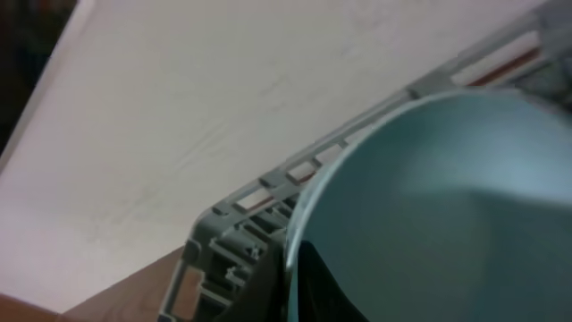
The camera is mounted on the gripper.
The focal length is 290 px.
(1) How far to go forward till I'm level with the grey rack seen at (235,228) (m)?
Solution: Around 0.261 meters.
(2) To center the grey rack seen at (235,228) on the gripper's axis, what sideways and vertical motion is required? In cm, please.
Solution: Left 7.0 centimeters; down 18.8 centimeters.
